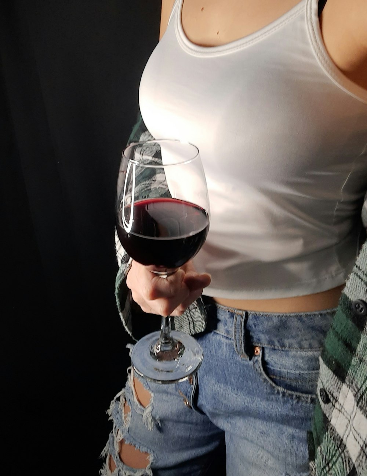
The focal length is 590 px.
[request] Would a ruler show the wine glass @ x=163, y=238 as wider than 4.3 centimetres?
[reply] yes
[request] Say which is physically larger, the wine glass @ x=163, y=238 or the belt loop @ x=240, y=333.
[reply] the wine glass
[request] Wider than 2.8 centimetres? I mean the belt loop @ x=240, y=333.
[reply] no
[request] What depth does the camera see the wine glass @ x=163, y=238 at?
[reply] around 52.3 centimetres
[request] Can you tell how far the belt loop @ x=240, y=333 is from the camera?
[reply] around 62.2 centimetres
